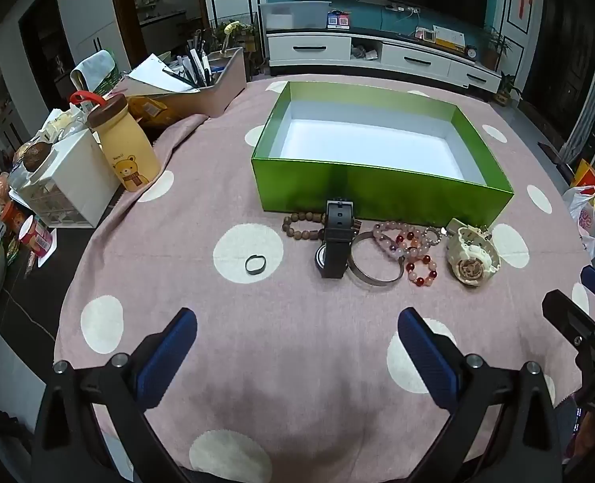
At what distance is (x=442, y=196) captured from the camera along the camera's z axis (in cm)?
20.7

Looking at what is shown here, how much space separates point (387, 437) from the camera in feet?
0.46

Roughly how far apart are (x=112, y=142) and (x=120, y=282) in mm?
183

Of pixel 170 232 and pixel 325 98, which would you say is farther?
pixel 325 98

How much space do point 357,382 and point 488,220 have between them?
0.23 m

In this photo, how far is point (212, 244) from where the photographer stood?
0.815 feet

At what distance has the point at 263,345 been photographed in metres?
0.19

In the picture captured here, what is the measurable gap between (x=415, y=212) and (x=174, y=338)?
0.24m

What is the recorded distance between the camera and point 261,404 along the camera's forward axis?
0.16 meters

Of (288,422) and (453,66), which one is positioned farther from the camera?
(453,66)

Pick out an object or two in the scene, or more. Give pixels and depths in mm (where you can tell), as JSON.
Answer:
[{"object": "yellow bear bottle", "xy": [127, 146], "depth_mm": 254}, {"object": "wooden bead bracelet", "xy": [302, 226]}, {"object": "TV cabinet", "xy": [376, 55], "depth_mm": 1408}, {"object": "metal bangle", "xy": [376, 266]}, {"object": "small black ring", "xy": [255, 264]}, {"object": "cream watch", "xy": [471, 254], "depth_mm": 186}]

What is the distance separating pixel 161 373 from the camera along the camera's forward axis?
0.07 meters

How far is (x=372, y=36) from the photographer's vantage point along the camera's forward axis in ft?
4.04

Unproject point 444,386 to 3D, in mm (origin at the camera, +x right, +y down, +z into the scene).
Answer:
(51, 51, 63)

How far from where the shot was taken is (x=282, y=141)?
12.76 inches

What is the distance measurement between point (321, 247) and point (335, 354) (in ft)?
0.33

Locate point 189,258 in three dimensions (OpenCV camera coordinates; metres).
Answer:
(-0.113, 0.018, 0.240)

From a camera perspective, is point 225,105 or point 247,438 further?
point 225,105
